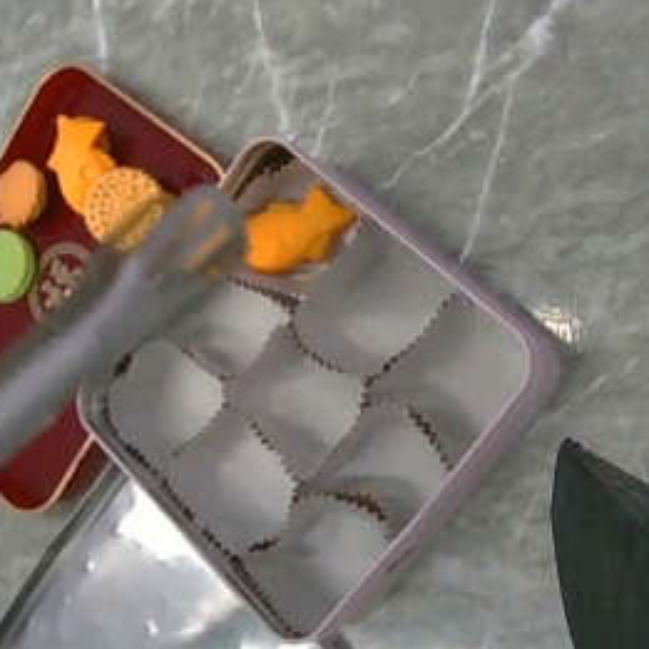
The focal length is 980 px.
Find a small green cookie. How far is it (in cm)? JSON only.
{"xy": [8, 264], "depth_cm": 60.5}
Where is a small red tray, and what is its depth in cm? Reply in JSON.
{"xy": [63, 458], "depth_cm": 58.4}
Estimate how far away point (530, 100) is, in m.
0.47
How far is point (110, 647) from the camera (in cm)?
56.2
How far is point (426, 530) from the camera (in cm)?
45.5
